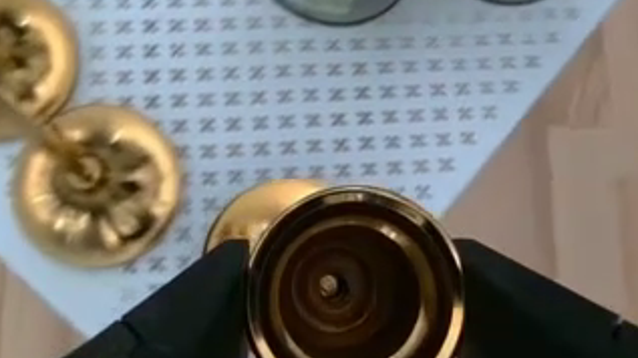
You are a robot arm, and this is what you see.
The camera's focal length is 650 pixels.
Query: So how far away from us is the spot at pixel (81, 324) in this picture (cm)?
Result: 25.5 cm
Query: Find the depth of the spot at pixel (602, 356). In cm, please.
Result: 6.6 cm
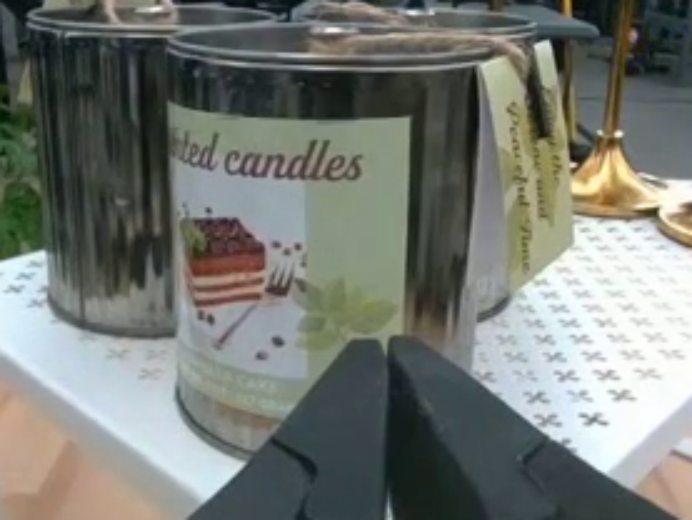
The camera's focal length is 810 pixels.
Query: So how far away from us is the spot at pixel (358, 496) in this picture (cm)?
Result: 6.5 cm
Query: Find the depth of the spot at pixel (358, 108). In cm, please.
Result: 15.0 cm
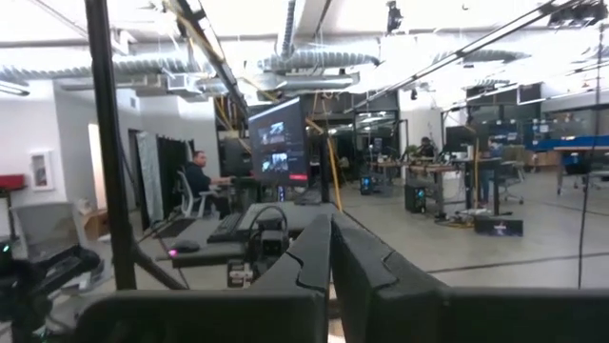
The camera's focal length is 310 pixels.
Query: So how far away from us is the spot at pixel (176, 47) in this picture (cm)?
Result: 423.2 cm
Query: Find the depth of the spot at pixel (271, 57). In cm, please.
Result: 457.8 cm
